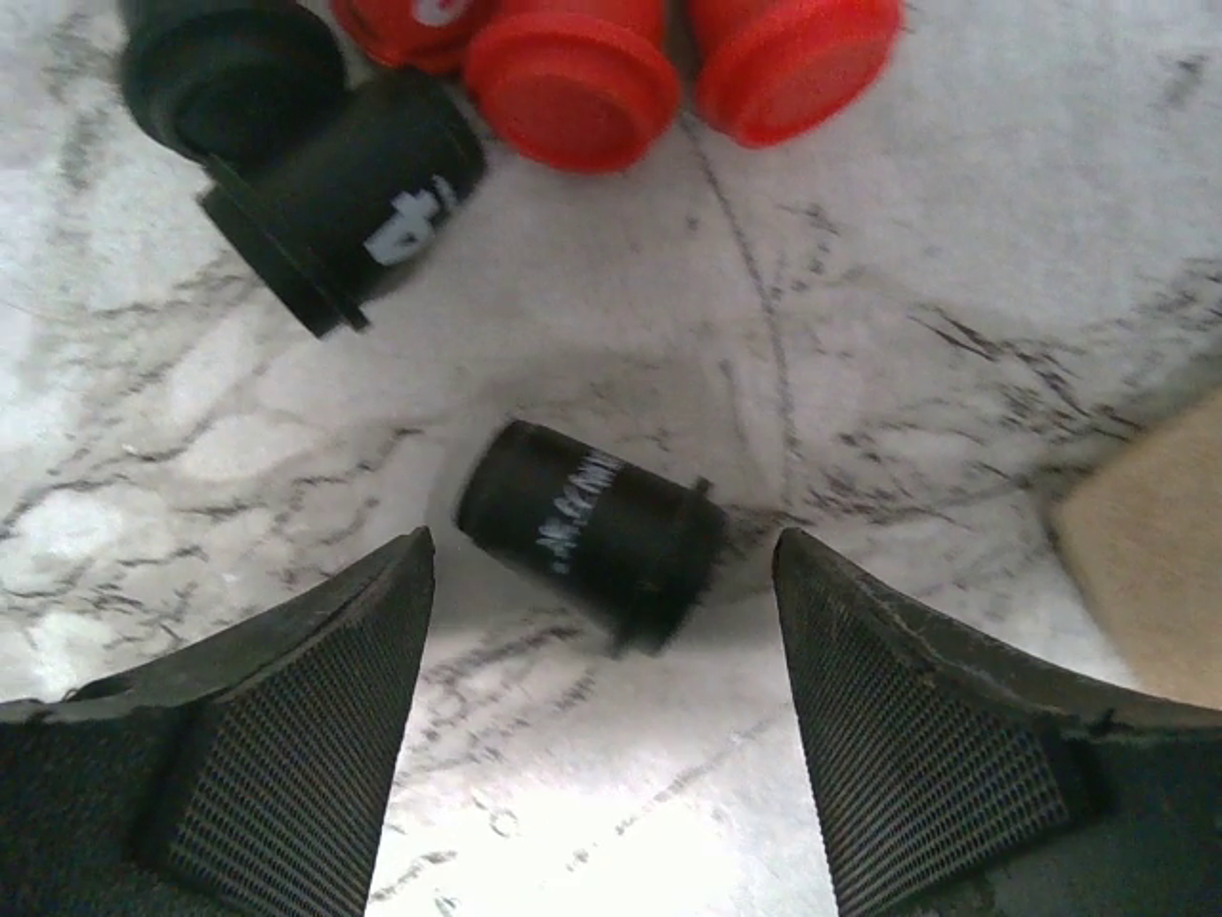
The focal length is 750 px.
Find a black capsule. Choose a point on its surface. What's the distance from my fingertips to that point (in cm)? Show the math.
Where the fingertips would meet: at (586, 553), depth ≈ 14.9 cm
Black capsule: at (594, 530), depth ≈ 12.7 cm
Forward = object depth - fingertip depth = 12.7 - 14.9 = -2.2 cm
Right of the fingertips ≈ 0.2 cm
Down from the fingertips ≈ -0.7 cm
Distance = √(forward² + right² + down²) = √((-2.2)² + 0.2² + (-0.7)²) = 2.3 cm
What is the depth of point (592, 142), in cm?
13.5
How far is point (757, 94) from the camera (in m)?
0.12
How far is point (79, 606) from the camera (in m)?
0.15
